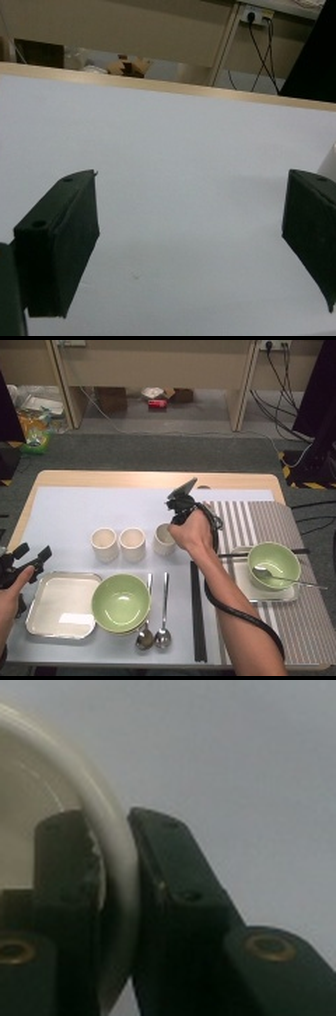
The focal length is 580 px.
Tell me the distance between the camera and pixel (3, 834).
The depth is 14.5 centimetres.
the depth at pixel (194, 882)?
That's 8.2 centimetres.
Check whether the distance from the camera to pixel (40, 744) exceeds 20 centimetres. Write 1 for yes and 0 for no.
0
camera distance: pixel (165, 683) less than pixel (191, 1014)? Write 1 for yes and 0 for no.
0
Tell me how far into the scene pixel (202, 742) sits, measured from the camera.
I'd say 15.4 centimetres.
What is the depth value of pixel (43, 861)?
8.5 centimetres from the camera.
